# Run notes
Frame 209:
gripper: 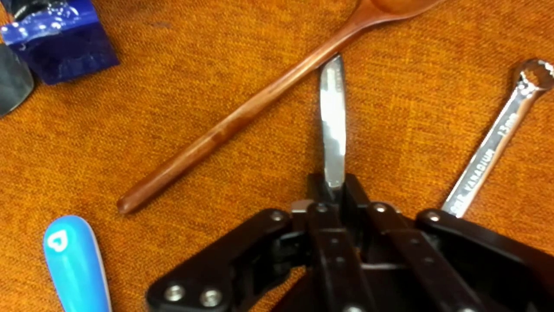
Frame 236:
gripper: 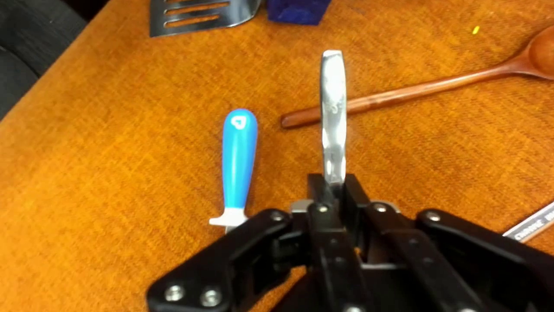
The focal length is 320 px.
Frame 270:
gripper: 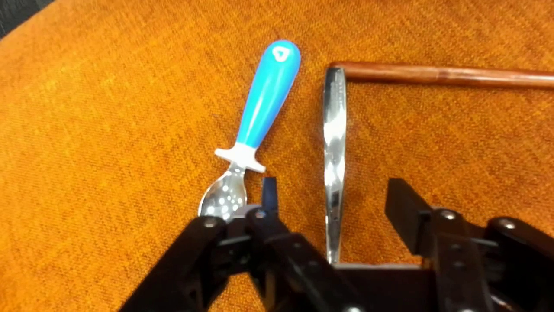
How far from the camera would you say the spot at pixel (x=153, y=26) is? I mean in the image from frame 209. About 18.4 centimeters.
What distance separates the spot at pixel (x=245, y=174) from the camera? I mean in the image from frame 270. Approximately 19.7 centimeters.
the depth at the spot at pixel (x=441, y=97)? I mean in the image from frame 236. I'd estimate 22.3 centimeters.
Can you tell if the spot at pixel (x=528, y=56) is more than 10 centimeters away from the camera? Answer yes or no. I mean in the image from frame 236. yes
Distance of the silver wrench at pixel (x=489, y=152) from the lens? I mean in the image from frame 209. Depth: 16.1 centimeters.
